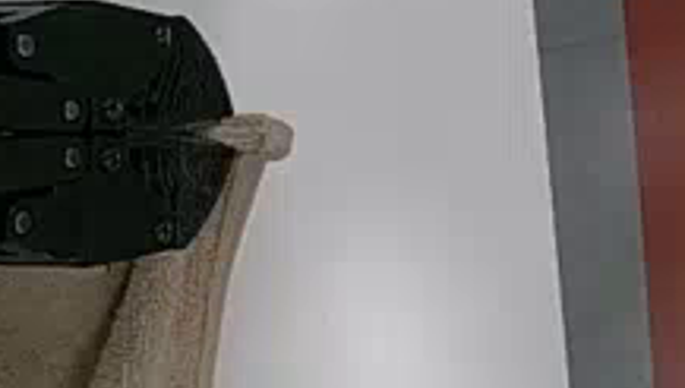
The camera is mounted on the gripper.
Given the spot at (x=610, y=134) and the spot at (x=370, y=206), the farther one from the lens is the spot at (x=610, y=134).
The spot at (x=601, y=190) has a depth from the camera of 2.00 m.
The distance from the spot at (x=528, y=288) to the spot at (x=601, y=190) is 1.64 m.
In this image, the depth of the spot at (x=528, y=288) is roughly 0.50 m.
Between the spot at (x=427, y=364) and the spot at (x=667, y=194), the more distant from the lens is the spot at (x=667, y=194).
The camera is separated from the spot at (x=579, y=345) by 1.98 m.
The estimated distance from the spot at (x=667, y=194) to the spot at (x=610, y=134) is 0.45 m.
